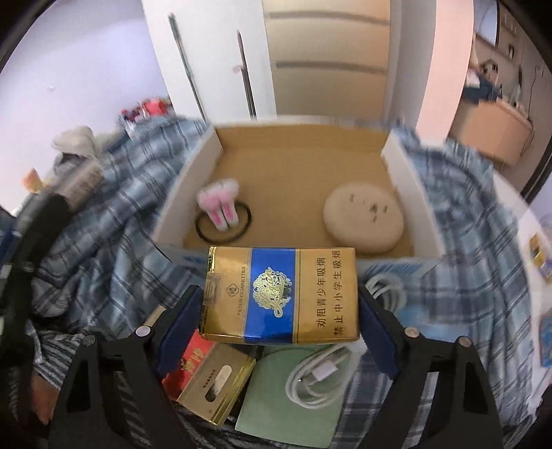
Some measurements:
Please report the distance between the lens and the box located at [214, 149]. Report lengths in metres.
0.27 metres
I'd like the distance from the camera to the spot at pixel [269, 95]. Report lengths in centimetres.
131 centimetres
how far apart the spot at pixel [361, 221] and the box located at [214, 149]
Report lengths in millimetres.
208 millimetres
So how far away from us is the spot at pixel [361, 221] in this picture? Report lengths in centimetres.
19 centimetres
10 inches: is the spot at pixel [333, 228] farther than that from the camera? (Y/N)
N
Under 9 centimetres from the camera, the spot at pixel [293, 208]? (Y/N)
N
